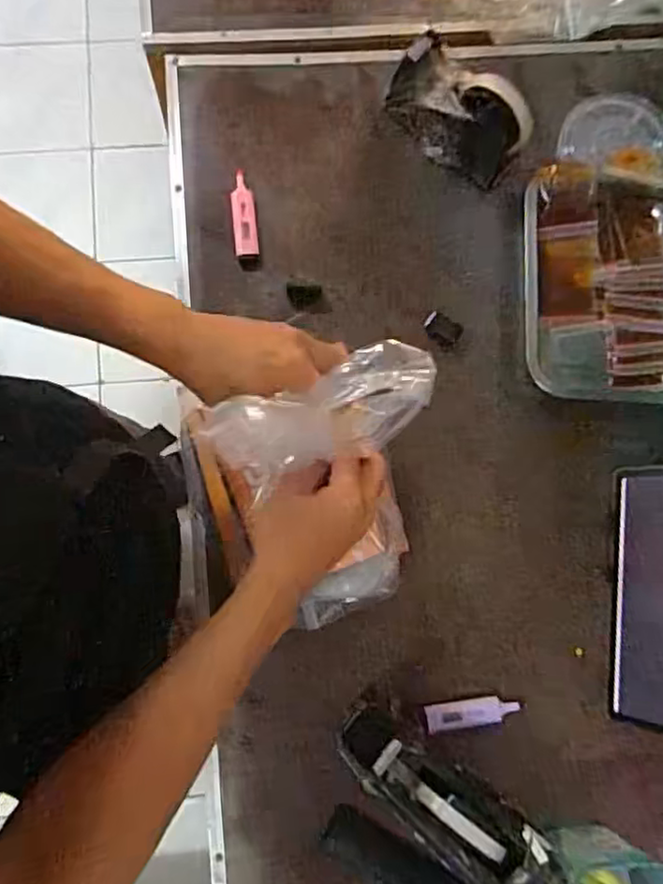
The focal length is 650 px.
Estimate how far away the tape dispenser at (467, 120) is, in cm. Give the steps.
Edge pixels: (394, 70), (519, 153)
Physical span ~ 16.3 cm
Span in pixels = sqrt((519 - 394)**2 + (153 - 70)**2) = 150 px
Distance = focal length * physical span / span in pixels = 650 * 16.3 / 150 = 70.6 cm
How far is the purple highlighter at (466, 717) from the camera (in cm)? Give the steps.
Edge pixels: (424, 720), (521, 705)
Physical span ~ 9.7 cm
Span in pixels = sqrt((521 - 424)**2 + (720 - 705)**2) = 98 px
Distance = focal length * physical span / span in pixels = 650 * 9.7 / 98 = 64.3 cm
